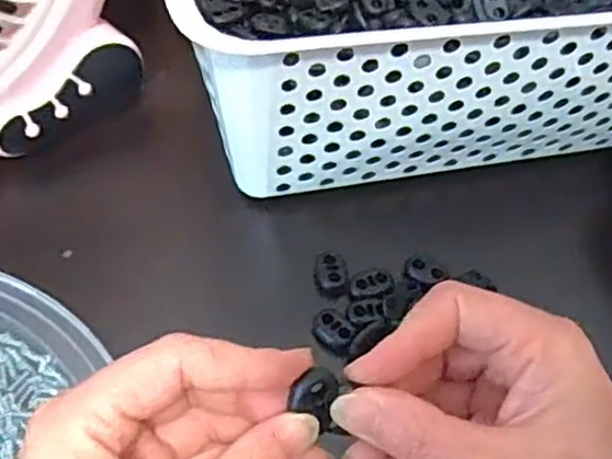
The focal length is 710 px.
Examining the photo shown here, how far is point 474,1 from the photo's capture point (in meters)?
0.40

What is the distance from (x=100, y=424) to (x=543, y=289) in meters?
0.28

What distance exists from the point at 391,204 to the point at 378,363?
0.19 meters

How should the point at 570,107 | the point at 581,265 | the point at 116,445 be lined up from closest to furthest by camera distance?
the point at 116,445
the point at 570,107
the point at 581,265

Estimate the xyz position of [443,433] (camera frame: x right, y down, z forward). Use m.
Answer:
(0.041, 0.060, 0.208)

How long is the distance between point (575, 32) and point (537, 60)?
0.02 meters

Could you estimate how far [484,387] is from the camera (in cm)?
24.6

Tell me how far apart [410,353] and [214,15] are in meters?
0.27

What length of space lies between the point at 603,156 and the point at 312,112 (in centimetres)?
17.4

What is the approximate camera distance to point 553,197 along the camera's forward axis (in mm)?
404

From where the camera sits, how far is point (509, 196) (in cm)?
41.5

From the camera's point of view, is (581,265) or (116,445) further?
(581,265)

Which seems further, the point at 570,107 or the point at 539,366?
the point at 570,107

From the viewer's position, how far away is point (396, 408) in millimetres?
215

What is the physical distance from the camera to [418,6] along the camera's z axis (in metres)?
0.40

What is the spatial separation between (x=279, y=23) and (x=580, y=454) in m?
0.29

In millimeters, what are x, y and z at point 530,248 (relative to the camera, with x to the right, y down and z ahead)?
(132, 11, 410)

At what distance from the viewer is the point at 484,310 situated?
0.735 ft

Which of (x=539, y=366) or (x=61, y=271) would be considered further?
(x=61, y=271)

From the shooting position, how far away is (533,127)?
0.36 metres

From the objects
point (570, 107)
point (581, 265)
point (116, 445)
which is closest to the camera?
point (116, 445)

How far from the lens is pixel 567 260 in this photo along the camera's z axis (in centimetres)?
40.0

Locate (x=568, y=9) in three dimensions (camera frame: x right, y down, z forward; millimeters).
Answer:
(154, -128, 410)
